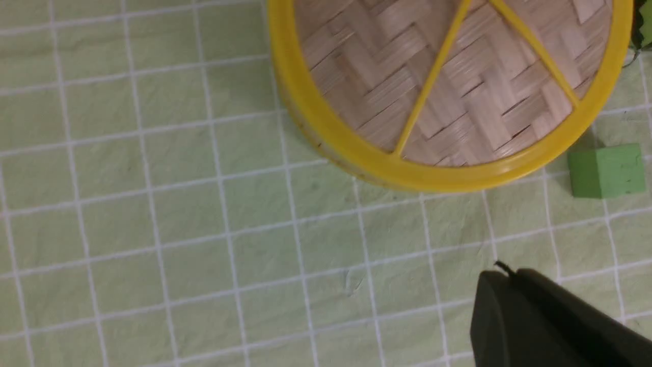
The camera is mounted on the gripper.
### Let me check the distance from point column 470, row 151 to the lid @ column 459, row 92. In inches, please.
1.4

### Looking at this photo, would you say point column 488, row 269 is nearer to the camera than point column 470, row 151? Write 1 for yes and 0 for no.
0

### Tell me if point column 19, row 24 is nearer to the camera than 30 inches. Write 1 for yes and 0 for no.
1

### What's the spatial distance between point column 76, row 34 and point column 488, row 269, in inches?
13.7

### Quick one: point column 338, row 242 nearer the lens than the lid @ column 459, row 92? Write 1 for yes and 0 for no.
0

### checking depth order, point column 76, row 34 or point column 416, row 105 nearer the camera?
point column 416, row 105

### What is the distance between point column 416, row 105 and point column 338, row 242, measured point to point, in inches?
4.9

